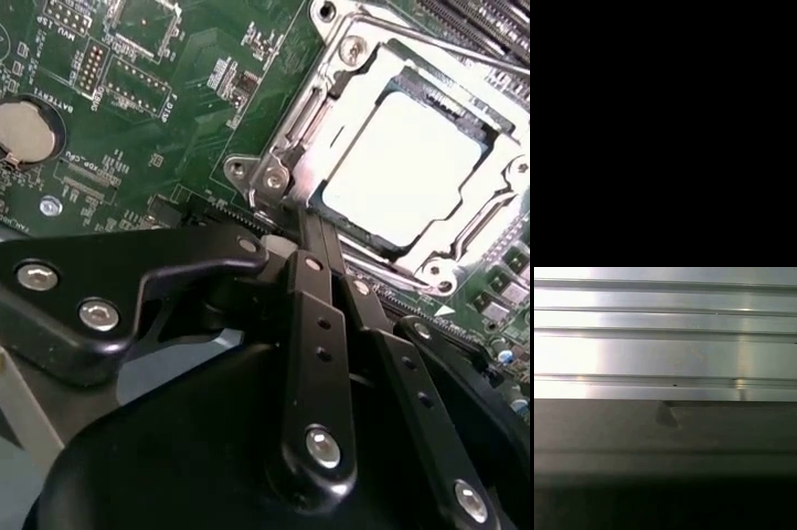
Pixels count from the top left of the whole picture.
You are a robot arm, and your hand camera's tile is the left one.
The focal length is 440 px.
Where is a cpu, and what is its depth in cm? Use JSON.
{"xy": [406, 166], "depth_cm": 14.3}
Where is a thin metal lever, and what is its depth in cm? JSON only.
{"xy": [521, 68], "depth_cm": 13.5}
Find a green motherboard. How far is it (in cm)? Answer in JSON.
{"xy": [147, 145], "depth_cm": 14.8}
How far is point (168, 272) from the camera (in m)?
0.089
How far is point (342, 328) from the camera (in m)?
0.094
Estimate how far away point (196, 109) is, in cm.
14.3
